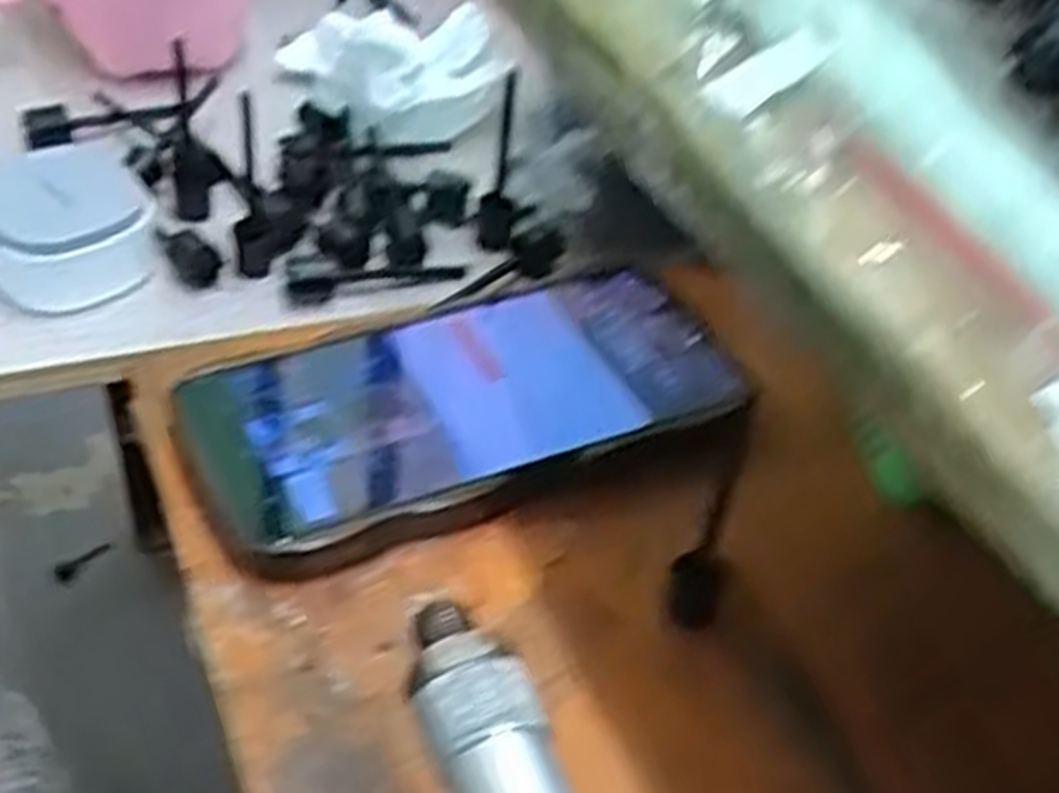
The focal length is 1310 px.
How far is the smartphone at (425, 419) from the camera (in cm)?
38.9
